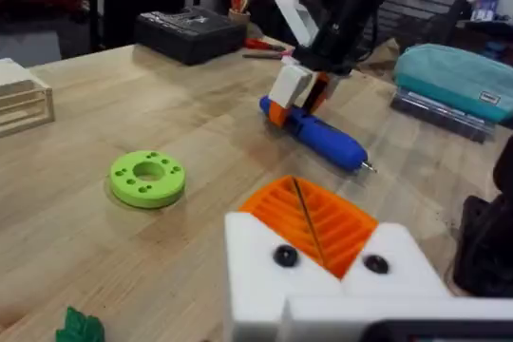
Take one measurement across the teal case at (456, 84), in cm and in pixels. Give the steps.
Physical size: about 11.3 cm
Edge pixels: (449, 106), (469, 52)
Apparent size = sqrt((469 - 449)^2 + (106 - 52)^2) = 58 px
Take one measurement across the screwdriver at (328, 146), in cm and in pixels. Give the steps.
Physical size: about 4.5 cm
Edge pixels: (323, 156), (339, 130)
Apparent size = sqrt((339 - 323)^2 + (156 - 130)^2) = 31 px
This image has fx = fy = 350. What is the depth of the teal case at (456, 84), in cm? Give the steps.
Depth = focal length * physical size / apparent size = 350 * 11.3 / 58 = 68.2 cm
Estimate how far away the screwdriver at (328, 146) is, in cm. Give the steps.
Depth = focal length * physical size / apparent size = 350 * 4.5 / 31 = 50.8 cm
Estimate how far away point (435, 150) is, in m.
0.62
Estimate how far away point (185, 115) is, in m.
0.57
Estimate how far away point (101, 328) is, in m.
0.27
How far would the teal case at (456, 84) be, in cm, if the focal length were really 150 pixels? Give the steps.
Depth = focal length * physical size / apparent size = 150 * 11.3 / 58 = 29.2 cm
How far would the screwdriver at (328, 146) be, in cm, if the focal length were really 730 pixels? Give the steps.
Depth = focal length * physical size / apparent size = 730 * 4.5 / 31 = 106.0 cm
